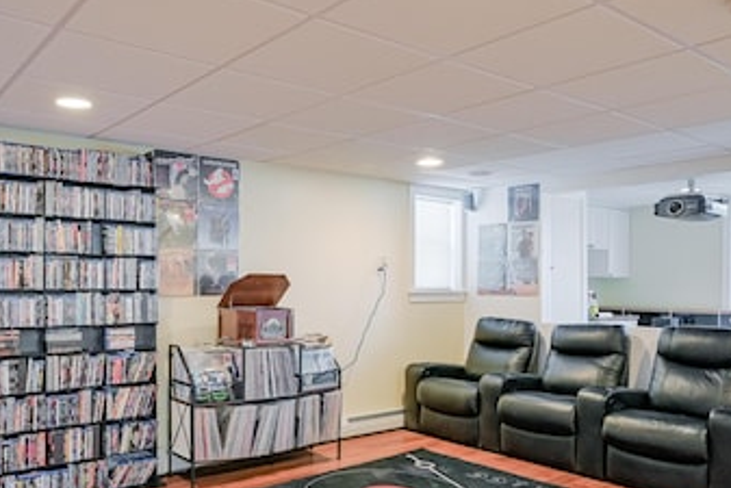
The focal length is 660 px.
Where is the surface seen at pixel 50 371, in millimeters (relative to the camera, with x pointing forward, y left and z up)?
(3733, 1859, -757)

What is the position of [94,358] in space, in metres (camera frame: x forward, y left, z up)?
(3.90, 1.67, -0.71)

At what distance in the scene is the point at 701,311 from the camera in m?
7.32

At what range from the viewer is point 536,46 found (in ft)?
8.68

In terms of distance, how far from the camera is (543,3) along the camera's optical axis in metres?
2.25

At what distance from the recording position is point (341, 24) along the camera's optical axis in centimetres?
240

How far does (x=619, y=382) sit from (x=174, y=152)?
3.57m

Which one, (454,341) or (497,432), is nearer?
(497,432)

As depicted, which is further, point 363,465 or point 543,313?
point 543,313

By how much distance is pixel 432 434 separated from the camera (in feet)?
18.0

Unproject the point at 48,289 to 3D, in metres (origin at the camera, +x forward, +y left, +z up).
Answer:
(3.77, 1.88, -0.27)

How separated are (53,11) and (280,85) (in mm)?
1099

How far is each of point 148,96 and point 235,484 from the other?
246 centimetres

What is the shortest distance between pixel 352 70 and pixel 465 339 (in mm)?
4068

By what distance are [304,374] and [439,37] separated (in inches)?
108

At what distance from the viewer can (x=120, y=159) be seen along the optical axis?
4101mm

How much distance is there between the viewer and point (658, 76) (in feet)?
10.1

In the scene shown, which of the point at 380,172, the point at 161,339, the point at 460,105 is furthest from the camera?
the point at 380,172

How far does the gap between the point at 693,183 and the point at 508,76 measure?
3450 mm

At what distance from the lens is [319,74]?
294 centimetres

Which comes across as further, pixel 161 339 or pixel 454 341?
pixel 454 341

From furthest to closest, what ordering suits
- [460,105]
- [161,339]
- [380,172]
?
1. [380,172]
2. [161,339]
3. [460,105]

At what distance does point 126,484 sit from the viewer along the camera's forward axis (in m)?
3.98
